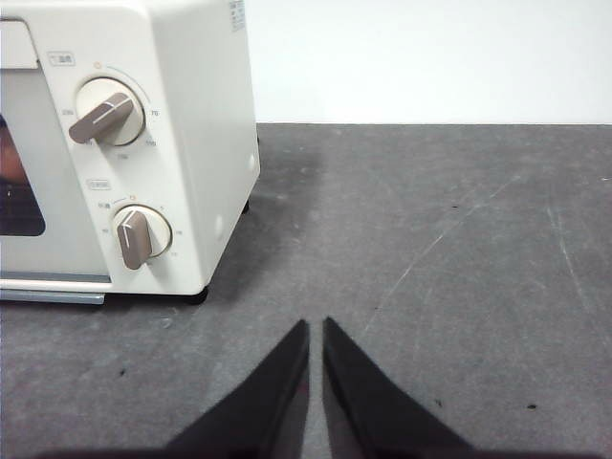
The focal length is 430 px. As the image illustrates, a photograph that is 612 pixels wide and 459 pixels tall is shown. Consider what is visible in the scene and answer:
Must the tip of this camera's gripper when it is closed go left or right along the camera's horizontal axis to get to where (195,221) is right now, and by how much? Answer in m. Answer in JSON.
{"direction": "left", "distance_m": 0.073}

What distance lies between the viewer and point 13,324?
304 mm

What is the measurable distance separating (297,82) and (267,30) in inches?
3.33

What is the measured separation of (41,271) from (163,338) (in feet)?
0.31

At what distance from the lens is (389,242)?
389 mm

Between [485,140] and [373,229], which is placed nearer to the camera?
[373,229]

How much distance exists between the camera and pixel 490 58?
24.29 inches

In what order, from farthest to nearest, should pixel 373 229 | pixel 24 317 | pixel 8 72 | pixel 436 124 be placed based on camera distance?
pixel 436 124
pixel 373 229
pixel 24 317
pixel 8 72

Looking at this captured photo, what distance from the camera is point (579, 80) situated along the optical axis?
2.021 feet

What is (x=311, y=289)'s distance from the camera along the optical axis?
33.3 cm

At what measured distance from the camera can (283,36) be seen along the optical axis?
0.63 metres

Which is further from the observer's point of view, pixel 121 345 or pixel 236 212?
pixel 236 212

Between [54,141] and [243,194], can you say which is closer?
[54,141]

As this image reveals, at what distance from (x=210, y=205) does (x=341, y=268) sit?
0.406 ft

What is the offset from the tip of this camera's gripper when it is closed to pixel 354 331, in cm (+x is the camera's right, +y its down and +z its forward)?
(2.7, 4.1, 17.1)

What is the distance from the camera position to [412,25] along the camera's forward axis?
1.996ft

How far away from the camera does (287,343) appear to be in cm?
10.4

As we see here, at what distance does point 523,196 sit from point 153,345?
38.8 cm

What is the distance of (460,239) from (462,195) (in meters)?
0.09

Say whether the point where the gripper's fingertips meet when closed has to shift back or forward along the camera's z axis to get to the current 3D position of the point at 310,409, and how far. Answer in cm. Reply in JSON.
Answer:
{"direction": "forward", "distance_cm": 12.0}

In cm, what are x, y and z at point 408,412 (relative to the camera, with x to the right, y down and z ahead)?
(1.6, 3.2, 7.5)

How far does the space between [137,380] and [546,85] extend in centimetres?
64.5

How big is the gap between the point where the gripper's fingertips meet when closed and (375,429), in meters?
0.05

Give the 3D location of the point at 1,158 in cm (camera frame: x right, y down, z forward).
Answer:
(-18.1, -4.1, 25.1)

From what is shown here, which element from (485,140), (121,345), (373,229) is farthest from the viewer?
(485,140)

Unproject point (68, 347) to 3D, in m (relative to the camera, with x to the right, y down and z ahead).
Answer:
(-0.162, 0.079, 0.286)

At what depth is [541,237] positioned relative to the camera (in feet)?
1.28
